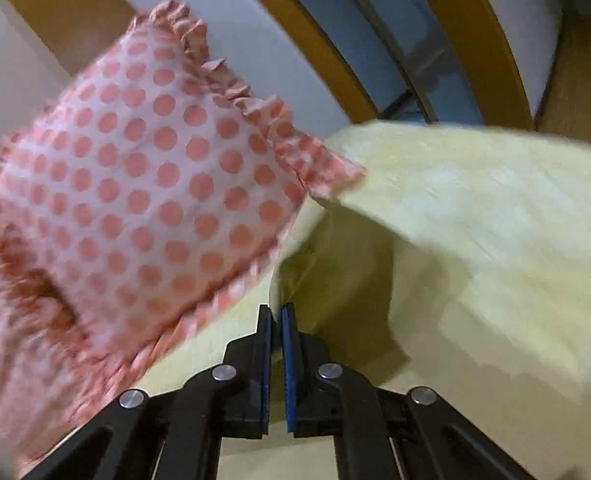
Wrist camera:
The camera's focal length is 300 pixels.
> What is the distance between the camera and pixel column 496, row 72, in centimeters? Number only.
99.4
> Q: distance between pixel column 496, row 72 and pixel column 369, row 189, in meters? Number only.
1.321
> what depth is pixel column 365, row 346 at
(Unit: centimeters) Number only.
18.3
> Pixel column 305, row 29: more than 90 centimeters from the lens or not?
Nope
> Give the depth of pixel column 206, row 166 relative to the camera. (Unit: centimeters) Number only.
31.9
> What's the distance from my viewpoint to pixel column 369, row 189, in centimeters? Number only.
30.6
